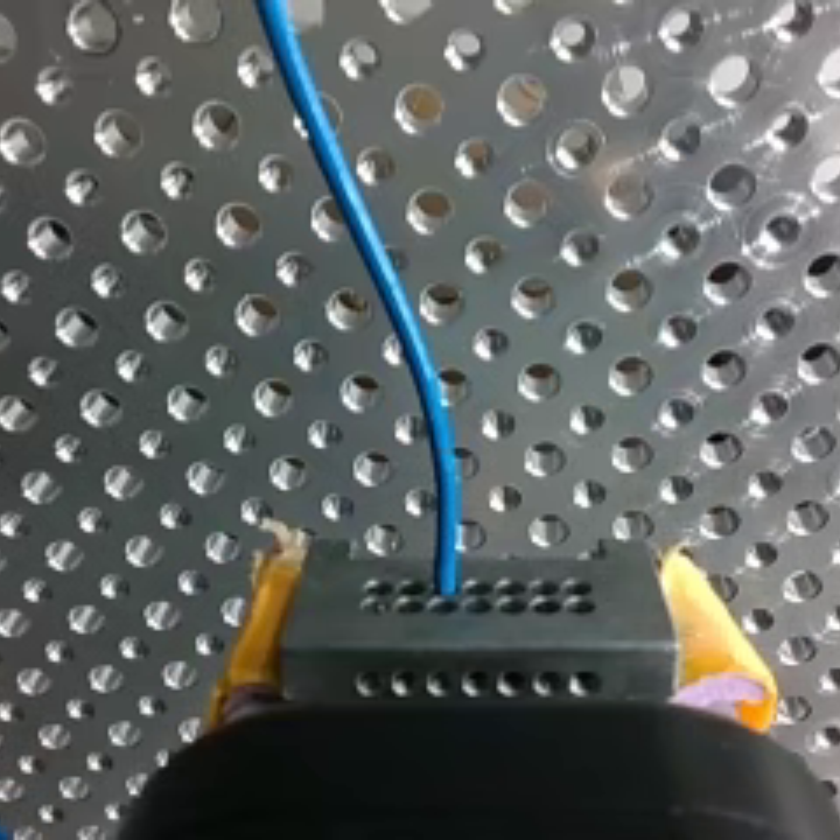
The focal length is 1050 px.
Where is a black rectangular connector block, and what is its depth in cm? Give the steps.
Pixel: (551, 631)
Edges: (288, 623), (670, 623)
Span in the image = 670 - 288 = 382 px
Real span ≈ 4.1 cm
Distance = focal length × real span / span in the image = 1050 × 4.1 / 382 = 11.3 cm
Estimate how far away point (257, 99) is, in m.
0.206
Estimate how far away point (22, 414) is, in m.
0.247
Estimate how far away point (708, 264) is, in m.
0.218
